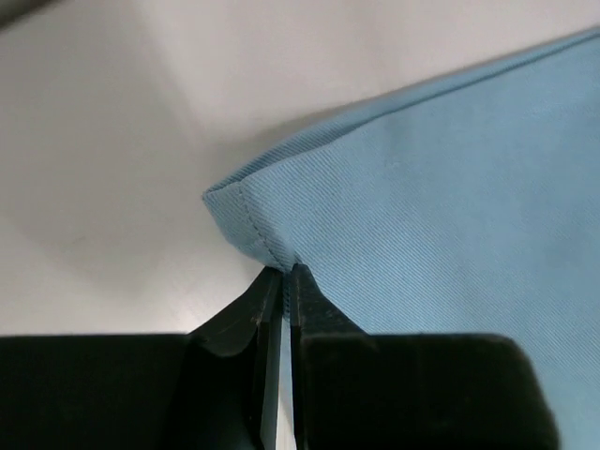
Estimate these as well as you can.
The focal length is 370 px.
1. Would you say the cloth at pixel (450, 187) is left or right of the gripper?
right
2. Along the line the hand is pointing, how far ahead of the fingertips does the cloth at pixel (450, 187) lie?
38 mm
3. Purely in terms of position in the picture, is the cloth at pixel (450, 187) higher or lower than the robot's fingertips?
higher
